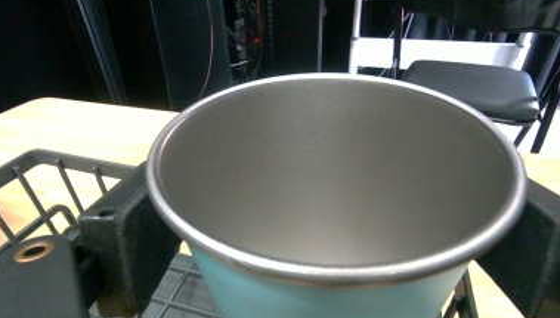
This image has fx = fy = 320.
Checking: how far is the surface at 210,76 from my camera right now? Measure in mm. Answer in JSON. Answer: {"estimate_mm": 1476}
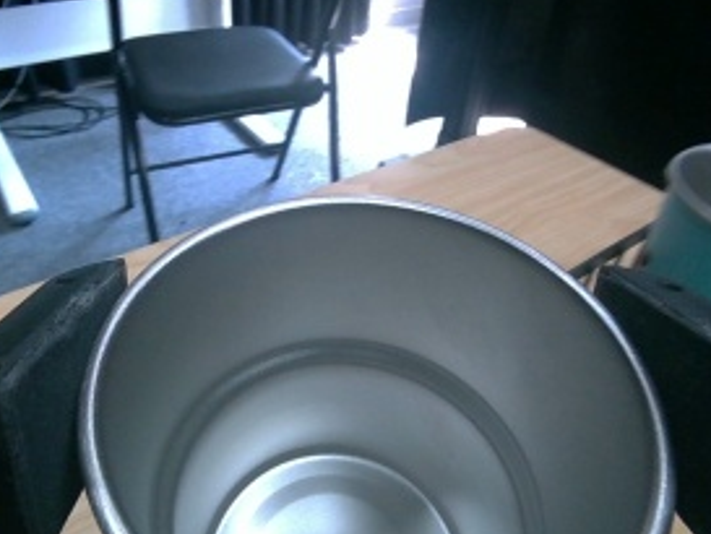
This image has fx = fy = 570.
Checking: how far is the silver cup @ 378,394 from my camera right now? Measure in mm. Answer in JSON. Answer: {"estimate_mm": 115}
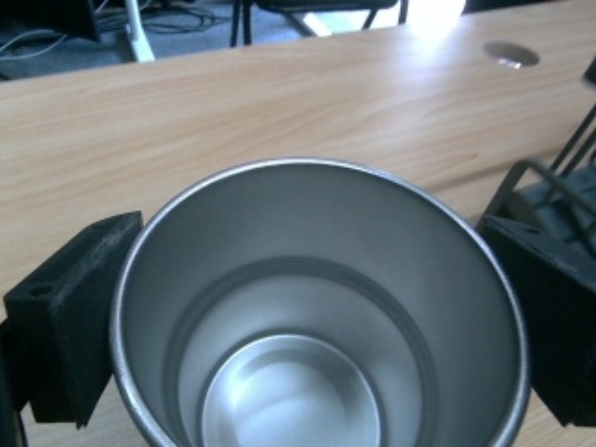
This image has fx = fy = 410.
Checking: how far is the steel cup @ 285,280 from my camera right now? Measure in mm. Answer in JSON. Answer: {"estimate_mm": 111}
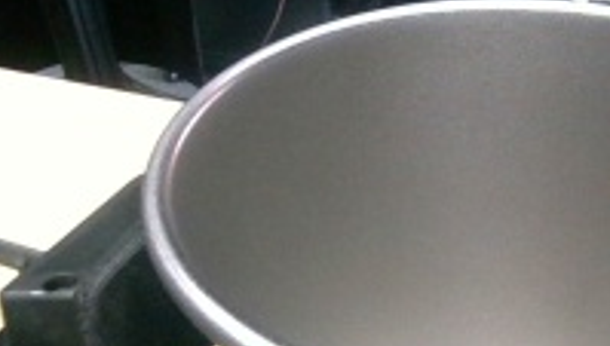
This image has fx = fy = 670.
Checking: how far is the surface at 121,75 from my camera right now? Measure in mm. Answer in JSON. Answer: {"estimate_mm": 1584}
